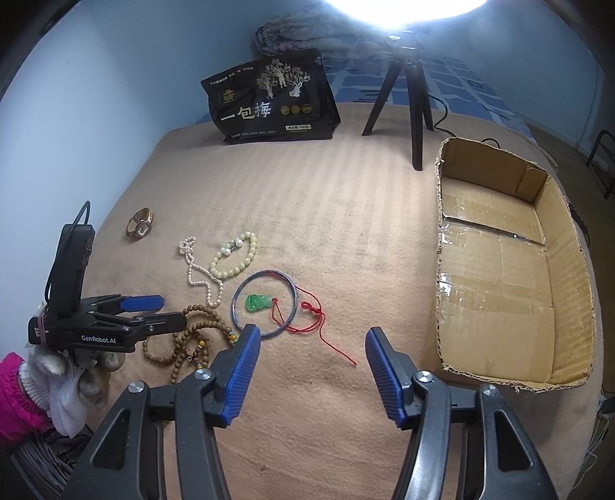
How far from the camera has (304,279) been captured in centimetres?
23.5

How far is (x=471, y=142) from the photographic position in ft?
0.679

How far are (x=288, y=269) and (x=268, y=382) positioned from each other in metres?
0.115

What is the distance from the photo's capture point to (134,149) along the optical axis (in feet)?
1.503

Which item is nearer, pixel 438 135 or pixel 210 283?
pixel 210 283

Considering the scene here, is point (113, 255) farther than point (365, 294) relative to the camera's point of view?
Yes

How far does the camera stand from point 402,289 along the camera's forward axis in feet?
0.685

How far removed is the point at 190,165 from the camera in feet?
1.367

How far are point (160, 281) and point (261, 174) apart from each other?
0.217 m

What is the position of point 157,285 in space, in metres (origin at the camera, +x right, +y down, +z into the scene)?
(-0.209, 0.025, 0.276)

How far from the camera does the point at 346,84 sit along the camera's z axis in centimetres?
53.4

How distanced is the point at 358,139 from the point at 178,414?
1.327ft

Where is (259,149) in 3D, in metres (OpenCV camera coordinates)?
(-0.089, -0.210, 0.381)

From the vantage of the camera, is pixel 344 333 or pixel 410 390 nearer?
pixel 410 390

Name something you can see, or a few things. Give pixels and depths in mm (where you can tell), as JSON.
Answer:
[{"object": "tan blanket", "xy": [346, 215], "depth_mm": 266}, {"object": "red cord", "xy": [313, 309]}, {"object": "thin blue bangle", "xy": [265, 300]}, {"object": "cardboard box", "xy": [499, 269], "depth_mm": 188}]

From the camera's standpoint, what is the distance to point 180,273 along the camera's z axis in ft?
0.905

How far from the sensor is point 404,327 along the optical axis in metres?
0.192

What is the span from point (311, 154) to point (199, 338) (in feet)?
0.997
